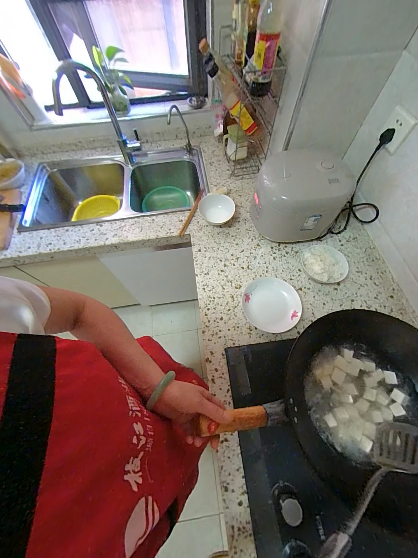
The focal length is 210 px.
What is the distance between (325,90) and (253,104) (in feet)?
0.69

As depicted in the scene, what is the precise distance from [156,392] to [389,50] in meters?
0.94

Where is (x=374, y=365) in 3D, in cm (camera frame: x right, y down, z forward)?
(37.6, 19.7, 47.6)

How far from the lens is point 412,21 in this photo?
48.3cm

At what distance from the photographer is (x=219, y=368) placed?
57.0cm

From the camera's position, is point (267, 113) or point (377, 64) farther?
point (267, 113)

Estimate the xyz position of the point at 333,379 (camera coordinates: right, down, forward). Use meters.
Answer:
(0.278, 0.225, 0.470)

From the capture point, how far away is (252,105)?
68.3cm

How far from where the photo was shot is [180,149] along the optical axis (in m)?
0.96

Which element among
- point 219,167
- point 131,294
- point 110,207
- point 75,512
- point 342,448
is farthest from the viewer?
point 131,294

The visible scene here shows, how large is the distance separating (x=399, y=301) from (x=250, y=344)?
454mm

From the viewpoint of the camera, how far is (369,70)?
55.3cm

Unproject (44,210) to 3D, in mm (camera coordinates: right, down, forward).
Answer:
(-732, -306, 935)

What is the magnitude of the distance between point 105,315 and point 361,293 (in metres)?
0.72

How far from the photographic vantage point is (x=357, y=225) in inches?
28.97

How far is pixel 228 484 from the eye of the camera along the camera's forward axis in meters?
0.47

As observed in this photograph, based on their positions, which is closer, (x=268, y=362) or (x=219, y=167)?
(x=268, y=362)

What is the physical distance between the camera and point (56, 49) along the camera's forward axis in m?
0.74

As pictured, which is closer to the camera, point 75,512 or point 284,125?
point 75,512

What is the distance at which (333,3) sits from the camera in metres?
0.43

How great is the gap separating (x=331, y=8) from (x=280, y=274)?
607 millimetres

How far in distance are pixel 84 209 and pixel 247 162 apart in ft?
2.62

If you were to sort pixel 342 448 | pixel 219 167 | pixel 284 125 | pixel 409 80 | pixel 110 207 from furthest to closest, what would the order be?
pixel 110 207
pixel 219 167
pixel 284 125
pixel 409 80
pixel 342 448
